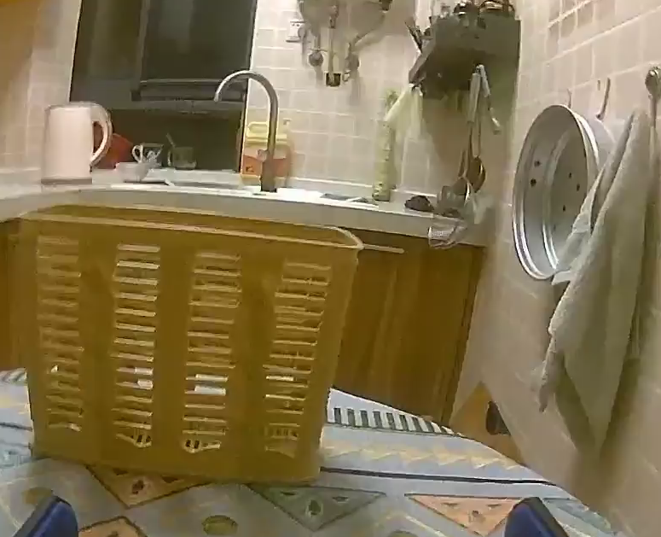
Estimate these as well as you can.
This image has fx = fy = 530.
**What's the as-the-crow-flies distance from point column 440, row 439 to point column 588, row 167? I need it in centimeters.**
That's roughly 40.8 cm.

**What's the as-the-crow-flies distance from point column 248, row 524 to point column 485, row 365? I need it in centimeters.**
That's roughly 96.4 cm.

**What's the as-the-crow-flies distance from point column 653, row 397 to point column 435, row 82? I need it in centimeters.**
That's roughly 111.4 cm.

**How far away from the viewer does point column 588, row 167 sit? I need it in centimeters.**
About 58.9 cm from the camera.

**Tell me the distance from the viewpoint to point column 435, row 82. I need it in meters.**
1.388 m.

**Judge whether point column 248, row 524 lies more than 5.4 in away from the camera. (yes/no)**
Yes.

